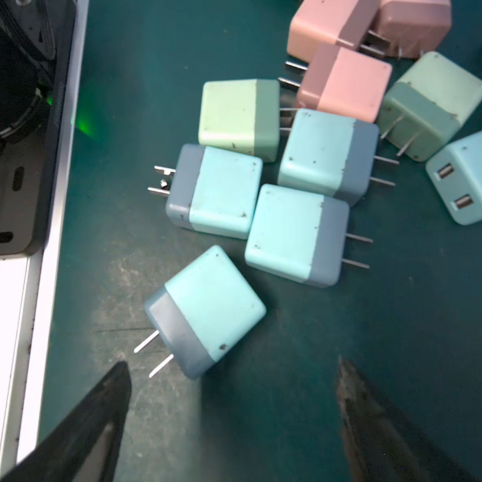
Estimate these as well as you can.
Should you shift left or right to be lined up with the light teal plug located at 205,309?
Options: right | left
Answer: left
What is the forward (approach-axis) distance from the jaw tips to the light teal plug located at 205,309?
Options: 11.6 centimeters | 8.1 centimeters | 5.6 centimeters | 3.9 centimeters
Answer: 3.9 centimeters
